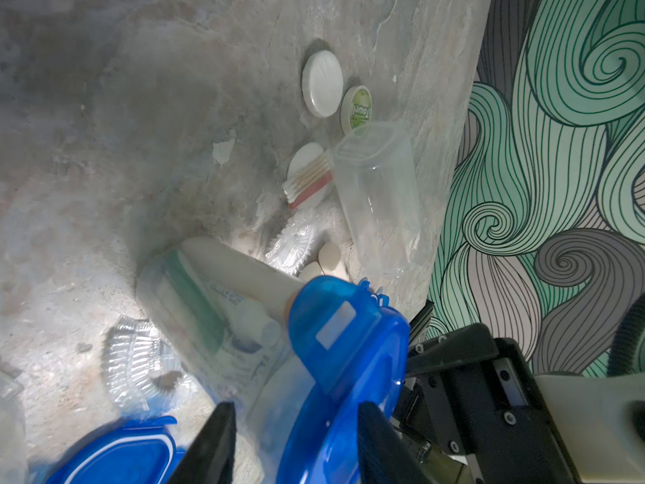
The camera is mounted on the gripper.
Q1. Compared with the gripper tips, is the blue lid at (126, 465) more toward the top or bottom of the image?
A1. bottom

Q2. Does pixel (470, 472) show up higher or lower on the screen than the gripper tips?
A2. lower

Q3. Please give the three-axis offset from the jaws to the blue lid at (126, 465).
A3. 12.4 cm left, 13.3 cm down and 5.4 cm forward

